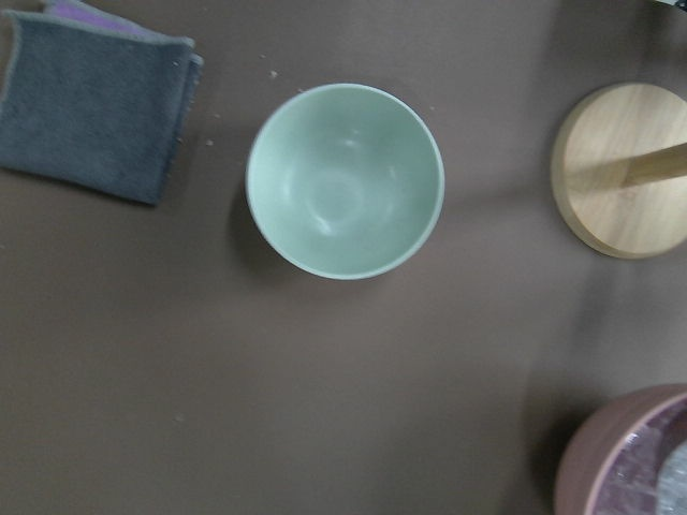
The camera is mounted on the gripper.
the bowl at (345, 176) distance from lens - 38.8 cm
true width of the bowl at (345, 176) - 13.5 cm
